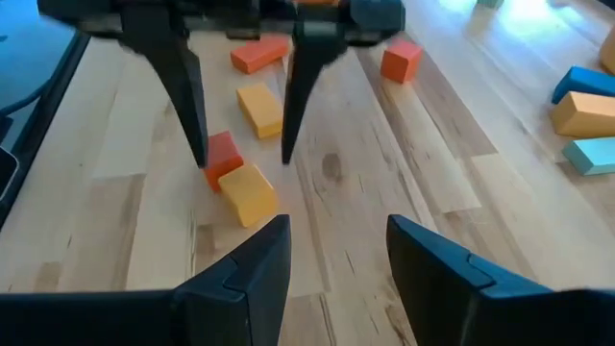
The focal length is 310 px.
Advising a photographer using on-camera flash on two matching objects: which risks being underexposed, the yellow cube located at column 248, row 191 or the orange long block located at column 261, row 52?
the orange long block

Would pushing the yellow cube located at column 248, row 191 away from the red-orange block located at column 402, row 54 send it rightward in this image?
no

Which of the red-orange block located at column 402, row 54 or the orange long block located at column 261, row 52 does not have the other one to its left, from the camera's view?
the orange long block

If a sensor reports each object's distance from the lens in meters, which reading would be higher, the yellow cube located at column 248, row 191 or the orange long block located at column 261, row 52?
the orange long block

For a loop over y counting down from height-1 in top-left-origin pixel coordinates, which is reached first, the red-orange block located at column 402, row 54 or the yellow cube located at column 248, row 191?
the yellow cube

